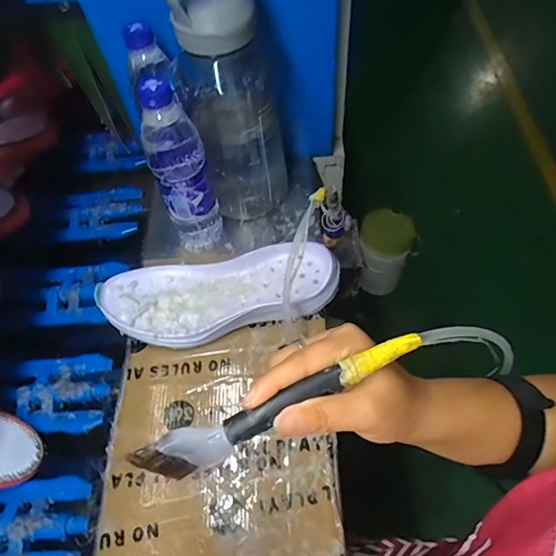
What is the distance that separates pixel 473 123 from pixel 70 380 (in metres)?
0.576

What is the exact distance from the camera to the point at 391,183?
0.662m

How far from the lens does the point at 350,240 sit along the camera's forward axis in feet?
2.210

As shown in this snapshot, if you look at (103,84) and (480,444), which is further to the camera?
(103,84)

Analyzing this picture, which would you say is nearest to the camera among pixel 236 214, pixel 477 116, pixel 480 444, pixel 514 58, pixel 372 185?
pixel 480 444

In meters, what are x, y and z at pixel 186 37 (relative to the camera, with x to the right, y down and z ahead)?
(-0.087, -0.230, 0.425)

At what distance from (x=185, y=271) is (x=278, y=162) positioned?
0.193 metres

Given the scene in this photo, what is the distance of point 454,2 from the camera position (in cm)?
46.1

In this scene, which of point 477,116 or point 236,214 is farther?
point 236,214

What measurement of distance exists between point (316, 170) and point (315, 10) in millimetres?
246

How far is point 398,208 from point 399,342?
0.457m

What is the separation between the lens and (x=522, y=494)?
0.908 feet

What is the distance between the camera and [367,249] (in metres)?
0.680

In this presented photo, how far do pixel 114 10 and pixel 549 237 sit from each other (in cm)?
55.6

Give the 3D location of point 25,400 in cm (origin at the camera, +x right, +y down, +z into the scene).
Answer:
(-30.8, 15.0, 54.5)

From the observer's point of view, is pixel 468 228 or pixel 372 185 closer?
pixel 468 228

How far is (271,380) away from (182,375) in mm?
281

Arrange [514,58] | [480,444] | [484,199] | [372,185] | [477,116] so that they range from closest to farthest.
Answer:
[480,444]
[514,58]
[477,116]
[484,199]
[372,185]

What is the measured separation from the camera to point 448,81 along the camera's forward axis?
52.3 cm

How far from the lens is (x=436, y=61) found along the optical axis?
0.522 m

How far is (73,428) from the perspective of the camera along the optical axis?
52.9cm

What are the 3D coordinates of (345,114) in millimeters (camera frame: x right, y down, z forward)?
(101, -243, 664)

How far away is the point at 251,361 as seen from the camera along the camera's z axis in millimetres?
516
